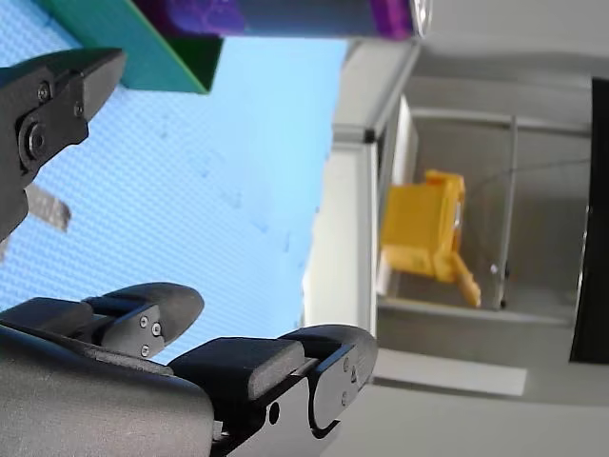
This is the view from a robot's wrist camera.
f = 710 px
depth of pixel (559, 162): 219.4 centimeters
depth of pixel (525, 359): 201.3 centimeters
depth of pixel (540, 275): 208.2 centimeters
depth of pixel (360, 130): 154.9 centimeters
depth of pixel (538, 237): 213.0 centimeters
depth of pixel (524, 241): 214.2 centimeters
